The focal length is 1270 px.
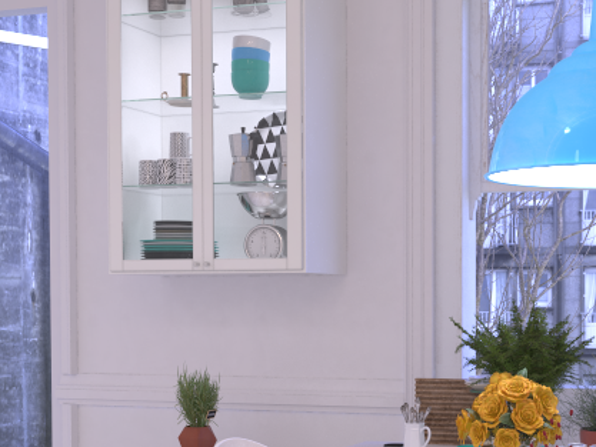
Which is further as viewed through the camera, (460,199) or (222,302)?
(222,302)

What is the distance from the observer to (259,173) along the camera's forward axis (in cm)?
471

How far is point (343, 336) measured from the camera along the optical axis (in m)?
4.96

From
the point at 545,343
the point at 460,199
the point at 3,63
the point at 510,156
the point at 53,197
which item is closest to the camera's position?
the point at 510,156

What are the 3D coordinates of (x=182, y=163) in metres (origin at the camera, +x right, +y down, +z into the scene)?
(-0.42, -0.22, 4.84)

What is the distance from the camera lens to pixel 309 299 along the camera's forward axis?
198 inches

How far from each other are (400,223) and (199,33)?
102 cm

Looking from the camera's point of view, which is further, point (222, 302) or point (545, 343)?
point (222, 302)

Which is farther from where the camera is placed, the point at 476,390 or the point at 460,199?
the point at 460,199

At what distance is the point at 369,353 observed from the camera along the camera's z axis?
4911 mm

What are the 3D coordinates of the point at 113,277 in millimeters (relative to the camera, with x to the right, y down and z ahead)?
(-763, 231, 5403)

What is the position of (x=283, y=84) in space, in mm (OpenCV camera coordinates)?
(-46, -497, 4685)

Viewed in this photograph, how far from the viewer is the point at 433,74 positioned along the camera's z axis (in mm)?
4885

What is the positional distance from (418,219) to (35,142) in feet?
8.09

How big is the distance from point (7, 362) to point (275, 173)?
7.63 feet

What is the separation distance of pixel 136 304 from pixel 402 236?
3.95ft

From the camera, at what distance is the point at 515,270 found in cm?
809

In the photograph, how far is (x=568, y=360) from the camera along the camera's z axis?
418 centimetres

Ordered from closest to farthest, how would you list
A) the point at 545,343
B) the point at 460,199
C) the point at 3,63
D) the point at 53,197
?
the point at 545,343
the point at 460,199
the point at 53,197
the point at 3,63

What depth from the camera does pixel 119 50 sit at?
4.98 meters

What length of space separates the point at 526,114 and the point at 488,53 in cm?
227

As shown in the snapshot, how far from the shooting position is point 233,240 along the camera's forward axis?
186 inches

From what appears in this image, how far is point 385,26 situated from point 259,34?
528 millimetres
